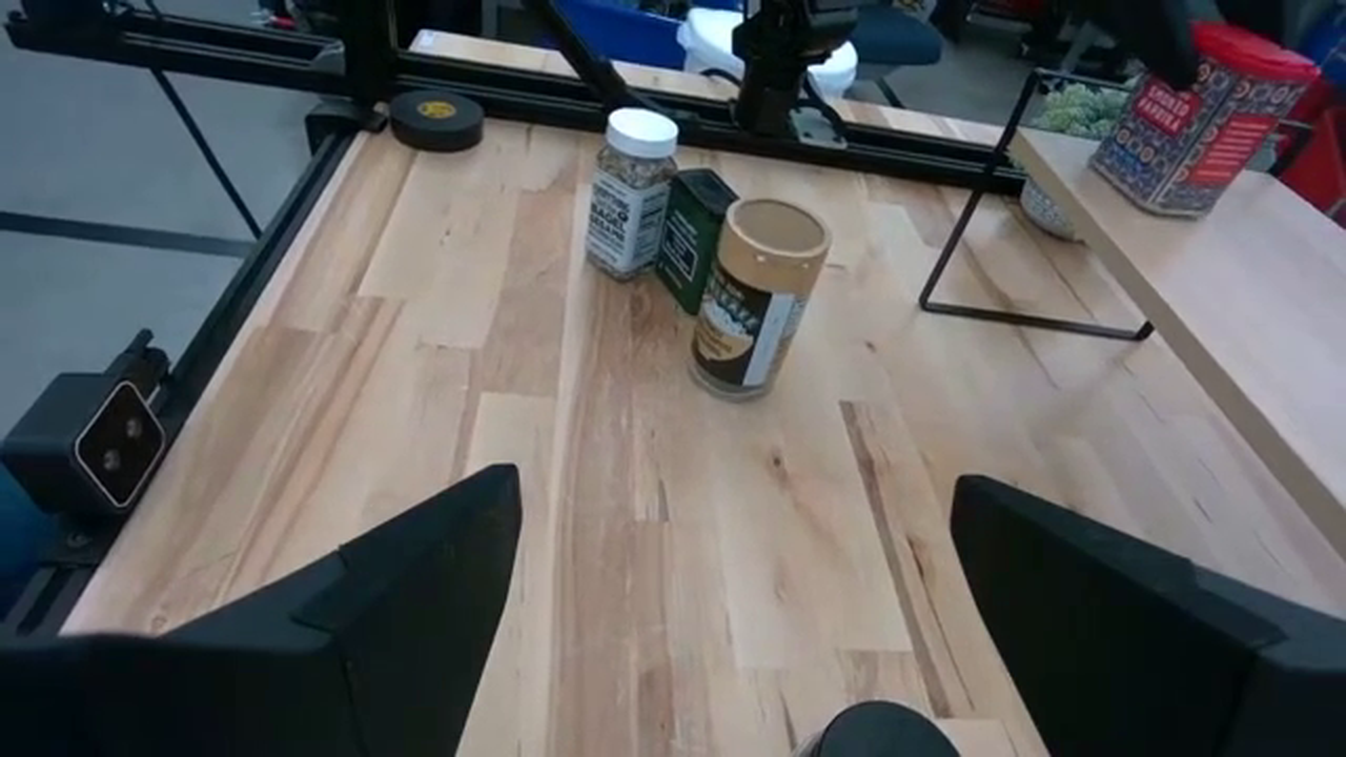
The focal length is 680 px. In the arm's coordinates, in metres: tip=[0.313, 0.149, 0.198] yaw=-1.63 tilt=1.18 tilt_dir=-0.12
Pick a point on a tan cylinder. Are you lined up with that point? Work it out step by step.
Tan cylinder: pixel (772, 234)
Spot straight below the gripper: below the image
Gap right in the image ≈ 0.057 m
Gap up in the image ≈ 0.256 m
Image right, in the arm's axes = (cos(yaw), sin(yaw)) = (cos(-1.63), sin(-1.63)) = (-0.059, -0.998)
Image up, in the arm's axes = (-sin(yaw), cos(yaw)) = (0.998, -0.059)
Move = gap right × image right + gap up × image up = 0.057 × (-0.059, -0.998) + 0.256 × (0.998, -0.059) = (0.252, -0.072) m
Target = tip + move = (0.313, 0.149) + (0.252, -0.072) = (0.565, 0.077) m
Length of the move = √(0.252² + (-0.072)²) = 0.262 m
Lined up (within 0.02 m)? 0.262 ≥ 0.02, so no
